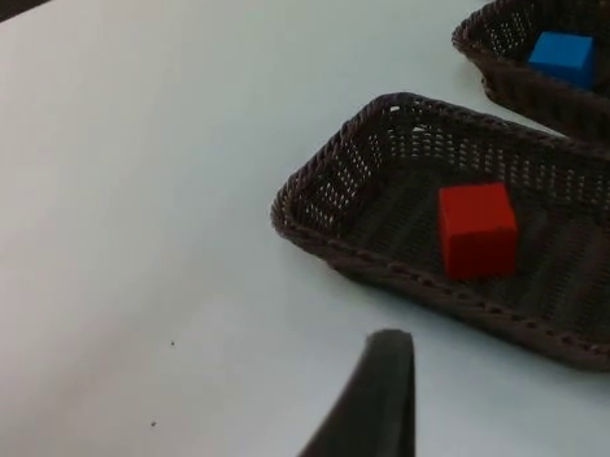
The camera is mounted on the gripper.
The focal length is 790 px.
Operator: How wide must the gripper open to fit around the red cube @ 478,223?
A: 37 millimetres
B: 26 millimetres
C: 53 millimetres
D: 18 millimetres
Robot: C
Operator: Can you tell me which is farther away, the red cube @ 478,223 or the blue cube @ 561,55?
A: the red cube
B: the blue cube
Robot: B
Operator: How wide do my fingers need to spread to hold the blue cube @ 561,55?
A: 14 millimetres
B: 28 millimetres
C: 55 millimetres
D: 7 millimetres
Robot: C
